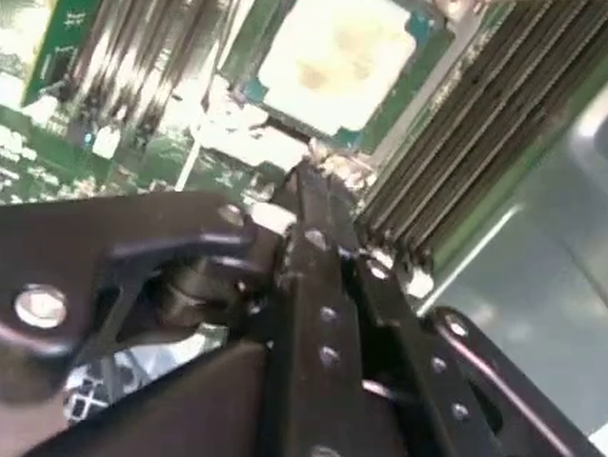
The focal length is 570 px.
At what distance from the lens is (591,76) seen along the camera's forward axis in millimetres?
207

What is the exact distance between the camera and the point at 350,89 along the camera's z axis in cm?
19.8

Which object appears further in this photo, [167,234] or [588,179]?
[588,179]

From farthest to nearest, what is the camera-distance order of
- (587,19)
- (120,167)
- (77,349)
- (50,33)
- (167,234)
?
(120,167), (587,19), (50,33), (167,234), (77,349)

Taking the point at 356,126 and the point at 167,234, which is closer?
the point at 167,234

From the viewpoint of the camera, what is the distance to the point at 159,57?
0.195 metres

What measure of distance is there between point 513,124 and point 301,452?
18.1 centimetres

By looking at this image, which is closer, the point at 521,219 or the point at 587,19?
the point at 587,19

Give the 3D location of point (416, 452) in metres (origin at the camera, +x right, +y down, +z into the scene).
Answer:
(0.016, 0.032, 0.081)

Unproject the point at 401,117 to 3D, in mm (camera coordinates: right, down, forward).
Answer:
(36, -41, 211)

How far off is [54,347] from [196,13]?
0.150 m

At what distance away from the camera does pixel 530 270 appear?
0.207m

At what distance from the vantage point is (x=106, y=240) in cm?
8.6

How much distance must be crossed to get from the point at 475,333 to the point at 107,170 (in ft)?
0.515

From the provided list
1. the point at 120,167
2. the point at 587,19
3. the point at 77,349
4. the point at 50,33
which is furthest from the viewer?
the point at 120,167

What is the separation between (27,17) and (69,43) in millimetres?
26

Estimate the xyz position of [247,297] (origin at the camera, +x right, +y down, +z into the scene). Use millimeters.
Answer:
(-11, 14, 113)

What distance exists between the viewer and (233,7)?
188 millimetres

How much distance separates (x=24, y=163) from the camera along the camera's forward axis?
21.6 cm

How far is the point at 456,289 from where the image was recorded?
0.791 feet

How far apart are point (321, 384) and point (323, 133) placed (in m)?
0.144

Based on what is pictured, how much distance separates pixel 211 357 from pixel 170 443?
1.8 centimetres

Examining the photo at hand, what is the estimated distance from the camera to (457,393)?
90 millimetres
